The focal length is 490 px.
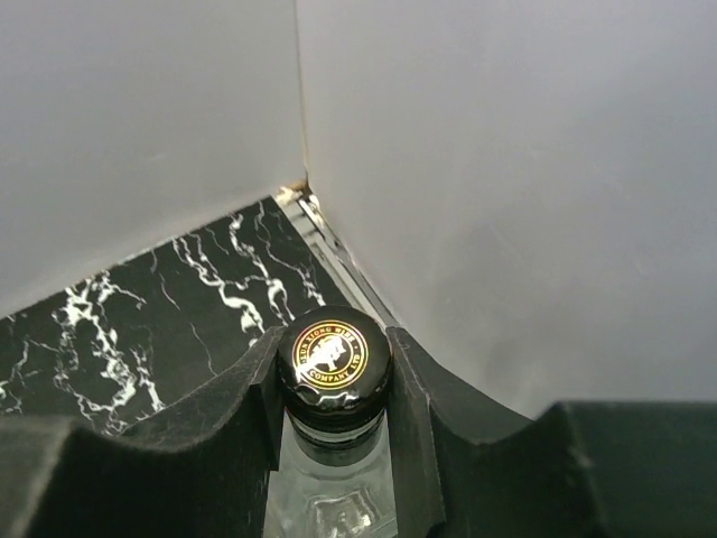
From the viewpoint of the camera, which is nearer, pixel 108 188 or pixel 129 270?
pixel 108 188

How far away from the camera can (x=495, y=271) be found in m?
0.326

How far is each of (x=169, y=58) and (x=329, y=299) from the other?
275 mm

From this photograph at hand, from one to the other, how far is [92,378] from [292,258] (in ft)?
0.782

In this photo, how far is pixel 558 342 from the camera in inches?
11.86

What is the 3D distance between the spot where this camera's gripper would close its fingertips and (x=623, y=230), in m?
0.165

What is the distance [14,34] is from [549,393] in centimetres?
45.3

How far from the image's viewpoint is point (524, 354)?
1.114ft

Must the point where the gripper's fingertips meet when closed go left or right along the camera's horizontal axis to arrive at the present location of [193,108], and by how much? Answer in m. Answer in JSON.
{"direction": "left", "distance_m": 0.146}

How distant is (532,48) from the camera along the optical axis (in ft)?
0.761

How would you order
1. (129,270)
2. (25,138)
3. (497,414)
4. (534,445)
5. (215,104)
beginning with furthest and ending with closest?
(129,270) → (215,104) → (25,138) → (497,414) → (534,445)

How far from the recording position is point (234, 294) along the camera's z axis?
0.525m

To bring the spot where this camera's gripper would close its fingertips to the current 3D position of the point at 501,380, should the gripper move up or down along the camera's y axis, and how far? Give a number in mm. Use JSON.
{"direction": "down", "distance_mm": 69}

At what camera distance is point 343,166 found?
49.6cm

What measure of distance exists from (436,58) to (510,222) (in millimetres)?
108

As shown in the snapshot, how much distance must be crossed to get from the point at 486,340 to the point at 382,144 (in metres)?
0.177

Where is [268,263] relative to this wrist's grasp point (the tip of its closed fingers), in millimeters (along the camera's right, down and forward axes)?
(-90, -25, 398)

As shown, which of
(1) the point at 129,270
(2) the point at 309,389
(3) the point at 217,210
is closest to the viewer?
(2) the point at 309,389

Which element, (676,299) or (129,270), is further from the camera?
(129,270)

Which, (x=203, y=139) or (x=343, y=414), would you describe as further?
(x=203, y=139)

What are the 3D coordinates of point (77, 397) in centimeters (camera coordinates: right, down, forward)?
(-27.1, 12.4, 45.6)

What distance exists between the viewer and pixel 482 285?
13.71 inches

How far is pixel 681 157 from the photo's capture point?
0.639 ft

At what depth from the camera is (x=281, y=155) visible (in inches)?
22.46

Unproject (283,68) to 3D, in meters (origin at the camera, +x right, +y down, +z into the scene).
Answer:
(-0.074, -0.199, 0.481)

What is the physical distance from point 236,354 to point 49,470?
18.66 inches

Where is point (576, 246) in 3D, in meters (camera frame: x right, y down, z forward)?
(0.115, -0.012, 0.260)
